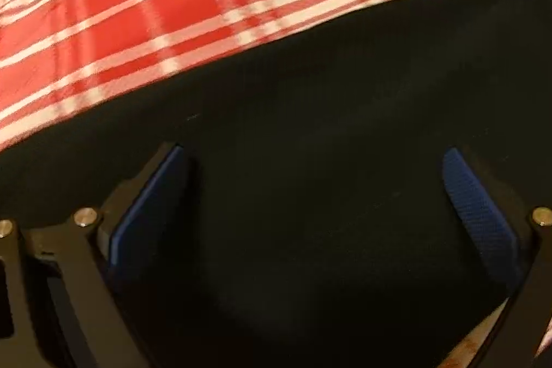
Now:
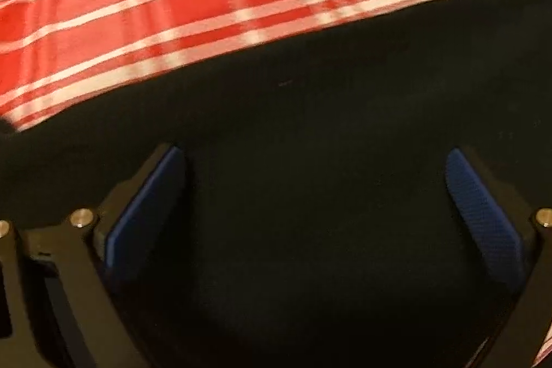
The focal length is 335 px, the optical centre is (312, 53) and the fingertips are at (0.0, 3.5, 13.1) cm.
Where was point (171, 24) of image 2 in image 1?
[95, 56]
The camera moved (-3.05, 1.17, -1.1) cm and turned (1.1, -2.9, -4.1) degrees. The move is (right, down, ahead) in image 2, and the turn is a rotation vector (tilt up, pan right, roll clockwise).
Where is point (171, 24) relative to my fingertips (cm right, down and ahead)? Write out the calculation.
Same point in image 1: (95, 56)
Lens distortion: too large to triangulate
Estimated depth ≈ 15.9 cm
Right of the camera ≈ -7.2 cm
Down from the camera ≈ -1.5 cm
From the fingertips = (right, down, depth) − fingertips = (-7.2, -1.5, 15.9) − (0.0, 3.5, 13.1) = (-7.2, -5.0, 2.8) cm
Between the fingers? no
